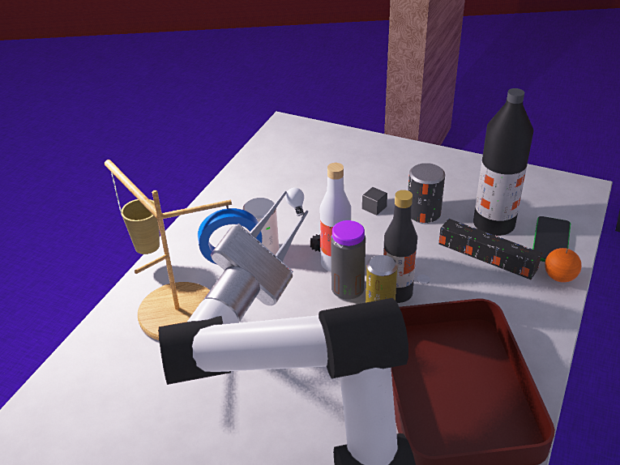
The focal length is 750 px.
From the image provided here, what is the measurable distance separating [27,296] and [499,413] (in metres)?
1.990

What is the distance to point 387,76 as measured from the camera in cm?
281.6

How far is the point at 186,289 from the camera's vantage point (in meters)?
1.428

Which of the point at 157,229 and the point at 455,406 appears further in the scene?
the point at 157,229

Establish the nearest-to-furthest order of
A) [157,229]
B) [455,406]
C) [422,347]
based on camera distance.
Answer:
1. [455,406]
2. [422,347]
3. [157,229]

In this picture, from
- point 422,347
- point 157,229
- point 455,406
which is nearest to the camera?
point 455,406

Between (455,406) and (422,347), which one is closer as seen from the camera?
(455,406)

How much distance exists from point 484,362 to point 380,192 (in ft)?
1.557

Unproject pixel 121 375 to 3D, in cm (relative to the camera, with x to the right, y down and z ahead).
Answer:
(-32.5, 24.7, 128.6)

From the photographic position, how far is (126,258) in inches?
111.54

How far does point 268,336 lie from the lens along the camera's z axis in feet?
3.075

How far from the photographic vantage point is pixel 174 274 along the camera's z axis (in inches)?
58.39

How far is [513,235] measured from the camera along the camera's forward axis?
1550 millimetres

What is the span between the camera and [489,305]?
133.6 cm

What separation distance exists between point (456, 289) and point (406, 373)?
23.8cm

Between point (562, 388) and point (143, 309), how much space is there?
2.470ft

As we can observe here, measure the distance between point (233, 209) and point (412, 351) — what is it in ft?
1.308

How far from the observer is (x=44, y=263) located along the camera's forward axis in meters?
2.819

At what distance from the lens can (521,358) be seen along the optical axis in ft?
4.031

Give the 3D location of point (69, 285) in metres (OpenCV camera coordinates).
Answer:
(-0.880, 0.194, 2.722)

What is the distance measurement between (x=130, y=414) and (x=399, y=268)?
0.529 m

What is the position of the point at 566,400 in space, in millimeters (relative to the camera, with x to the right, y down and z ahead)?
(782, 512, 2272)
